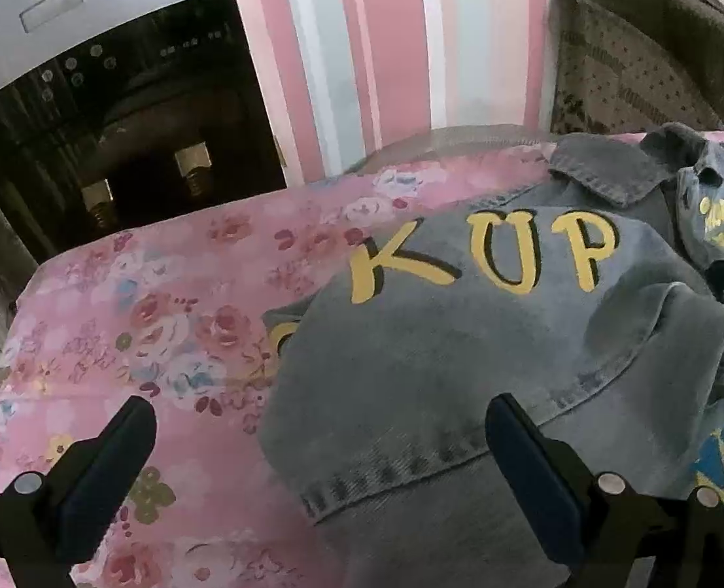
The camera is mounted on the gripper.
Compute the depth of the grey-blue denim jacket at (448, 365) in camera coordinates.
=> ~129 mm.
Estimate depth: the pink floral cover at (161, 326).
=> ~235 mm.
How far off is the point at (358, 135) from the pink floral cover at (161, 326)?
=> ~642 mm.
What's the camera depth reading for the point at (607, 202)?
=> ~221 mm.
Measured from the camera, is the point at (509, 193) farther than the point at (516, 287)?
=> Yep.
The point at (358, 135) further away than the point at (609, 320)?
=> Yep.
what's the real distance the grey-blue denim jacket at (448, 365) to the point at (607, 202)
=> ~179 mm.
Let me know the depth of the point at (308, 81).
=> ~661 mm.
